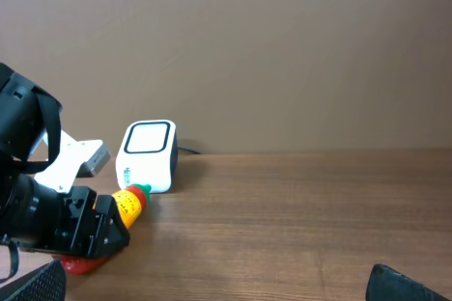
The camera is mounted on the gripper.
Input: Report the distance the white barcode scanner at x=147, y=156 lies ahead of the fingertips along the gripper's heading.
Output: 386 mm
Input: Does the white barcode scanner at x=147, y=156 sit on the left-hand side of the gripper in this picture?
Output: yes
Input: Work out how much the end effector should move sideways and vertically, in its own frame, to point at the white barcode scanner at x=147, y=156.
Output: left by 113 mm; down by 126 mm
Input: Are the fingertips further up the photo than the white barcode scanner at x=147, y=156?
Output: no
